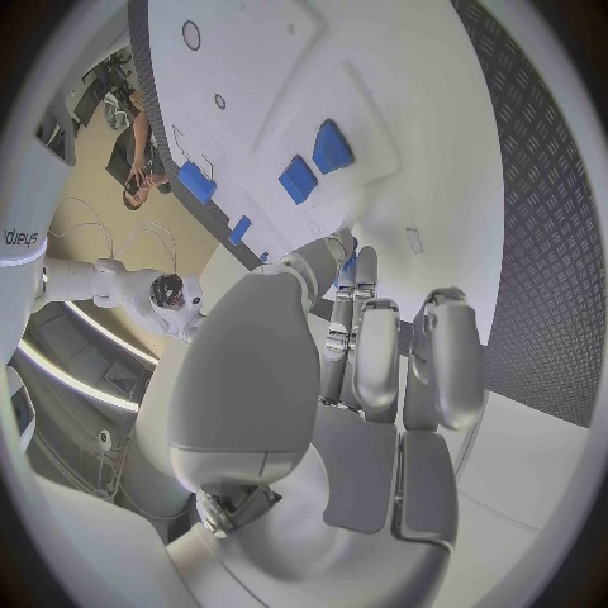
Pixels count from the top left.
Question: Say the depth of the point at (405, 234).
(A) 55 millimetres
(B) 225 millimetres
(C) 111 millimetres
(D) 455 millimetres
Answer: C

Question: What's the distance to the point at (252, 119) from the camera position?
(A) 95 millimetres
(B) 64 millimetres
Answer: A

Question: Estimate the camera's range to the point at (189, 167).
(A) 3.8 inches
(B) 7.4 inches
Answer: B

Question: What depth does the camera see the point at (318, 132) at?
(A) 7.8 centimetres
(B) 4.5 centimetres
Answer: A

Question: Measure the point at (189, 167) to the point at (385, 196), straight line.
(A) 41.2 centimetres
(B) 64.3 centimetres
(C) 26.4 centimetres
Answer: C

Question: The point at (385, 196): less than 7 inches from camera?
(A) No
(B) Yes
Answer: B

